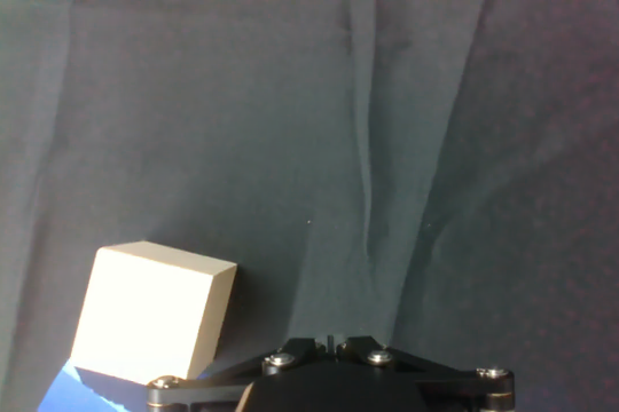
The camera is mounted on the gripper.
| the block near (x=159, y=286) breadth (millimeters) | 73 |
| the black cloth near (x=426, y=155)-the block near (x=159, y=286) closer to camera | block |
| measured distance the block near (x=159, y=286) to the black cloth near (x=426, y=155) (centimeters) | 17 |
